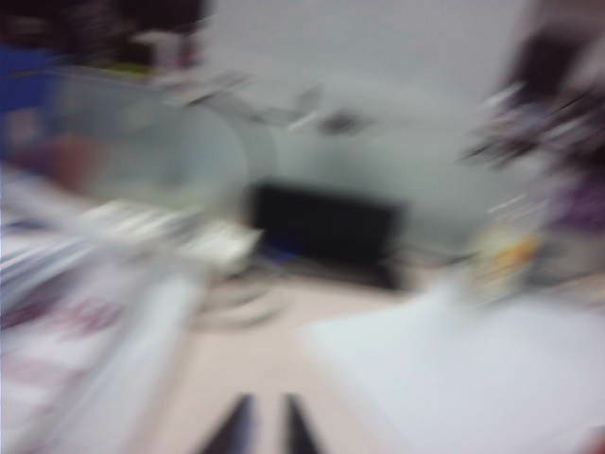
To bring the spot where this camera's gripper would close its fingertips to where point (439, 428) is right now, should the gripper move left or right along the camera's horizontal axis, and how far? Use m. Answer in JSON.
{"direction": "right", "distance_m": 0.117}

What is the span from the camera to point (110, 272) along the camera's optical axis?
39.2cm

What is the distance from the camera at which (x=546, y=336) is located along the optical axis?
0.535 m

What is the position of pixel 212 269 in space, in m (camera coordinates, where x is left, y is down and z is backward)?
(0.112, 0.047, -0.491)

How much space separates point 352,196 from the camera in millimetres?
617

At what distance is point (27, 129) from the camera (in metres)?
0.521

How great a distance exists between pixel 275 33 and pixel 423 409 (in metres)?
0.652

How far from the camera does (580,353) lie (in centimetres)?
51.6

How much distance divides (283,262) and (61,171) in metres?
0.345

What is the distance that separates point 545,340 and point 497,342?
0.074 m

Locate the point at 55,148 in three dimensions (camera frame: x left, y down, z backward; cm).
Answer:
(35.6, -11.0, -60.1)

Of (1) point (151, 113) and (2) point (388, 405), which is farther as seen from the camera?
(1) point (151, 113)

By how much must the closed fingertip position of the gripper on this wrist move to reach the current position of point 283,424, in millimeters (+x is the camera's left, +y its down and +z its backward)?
(12, 112, -236)

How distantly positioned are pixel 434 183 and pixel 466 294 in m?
0.180

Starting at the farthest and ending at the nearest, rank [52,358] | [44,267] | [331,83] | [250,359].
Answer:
[331,83] → [250,359] → [44,267] → [52,358]

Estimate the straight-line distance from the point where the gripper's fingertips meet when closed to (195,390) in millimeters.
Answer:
277

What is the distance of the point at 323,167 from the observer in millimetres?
643

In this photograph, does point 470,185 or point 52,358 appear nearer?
point 52,358

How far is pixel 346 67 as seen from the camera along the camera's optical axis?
756 millimetres

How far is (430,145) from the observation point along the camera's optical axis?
774 millimetres

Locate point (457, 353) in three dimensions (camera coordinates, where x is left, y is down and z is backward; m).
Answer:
(-0.158, 0.135, -0.465)

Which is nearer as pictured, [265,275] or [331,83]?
[265,275]

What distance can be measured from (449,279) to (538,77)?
0.387 metres

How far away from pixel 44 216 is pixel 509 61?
72.1cm

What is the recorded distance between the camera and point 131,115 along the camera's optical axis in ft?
1.958

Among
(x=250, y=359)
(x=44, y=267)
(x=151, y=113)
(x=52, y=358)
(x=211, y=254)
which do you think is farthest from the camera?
(x=151, y=113)

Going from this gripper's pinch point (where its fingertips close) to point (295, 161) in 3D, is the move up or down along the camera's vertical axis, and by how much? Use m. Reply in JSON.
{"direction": "up", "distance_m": 0.137}
